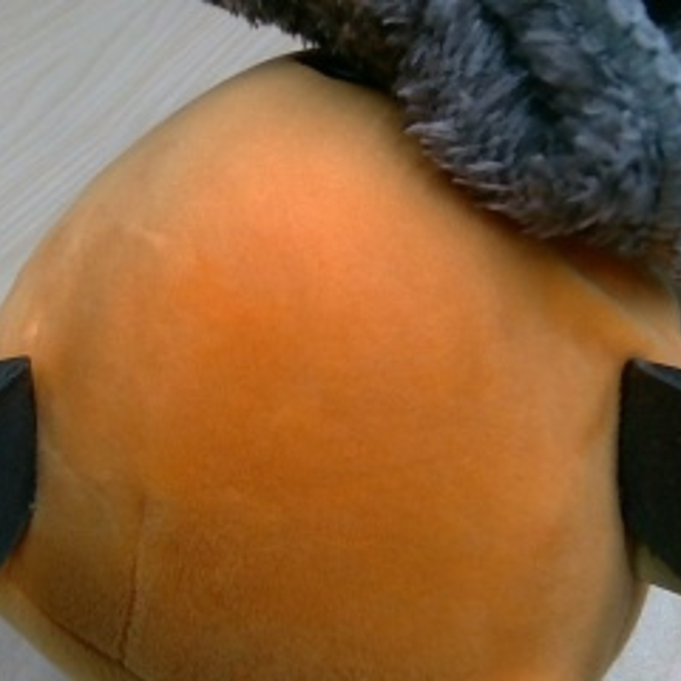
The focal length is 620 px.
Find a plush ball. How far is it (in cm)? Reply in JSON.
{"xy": [327, 356], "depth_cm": 7.6}
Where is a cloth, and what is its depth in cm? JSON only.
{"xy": [645, 123], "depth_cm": 7.3}
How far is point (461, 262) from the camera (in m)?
0.079
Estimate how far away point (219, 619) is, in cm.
7.8
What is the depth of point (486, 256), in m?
0.080
